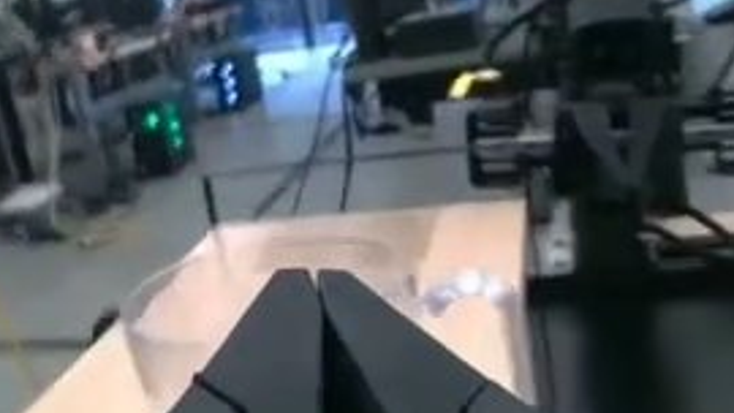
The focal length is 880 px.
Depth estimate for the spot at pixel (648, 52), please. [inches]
It's roughly 22.6 in from the lens.
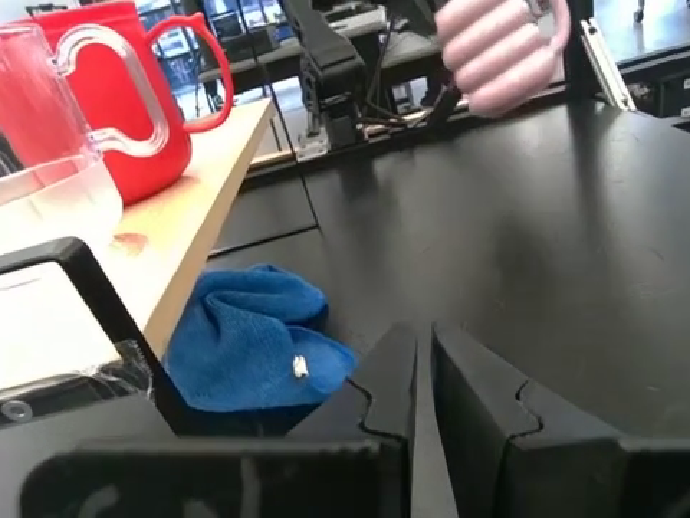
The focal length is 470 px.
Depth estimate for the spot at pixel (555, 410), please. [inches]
It's roughly 2.4 in from the lens.
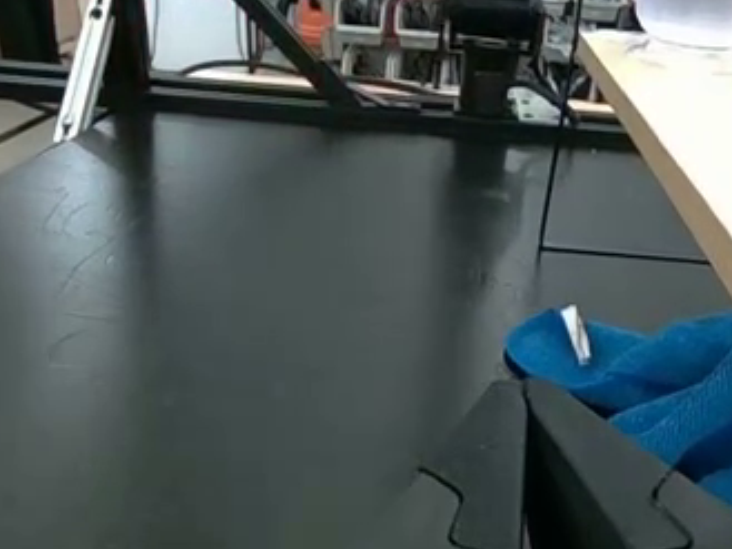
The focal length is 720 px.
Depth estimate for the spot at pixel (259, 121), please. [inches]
It's roughly 29.6 in from the lens.
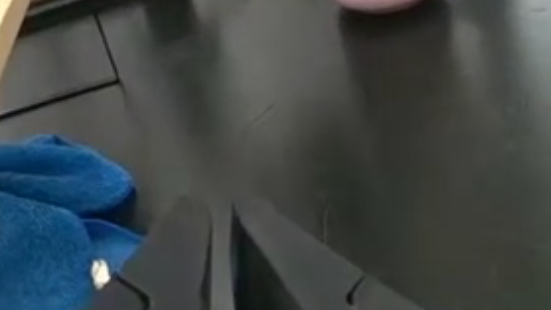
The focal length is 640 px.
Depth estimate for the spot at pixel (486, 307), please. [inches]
It's roughly 10.8 in from the lens.
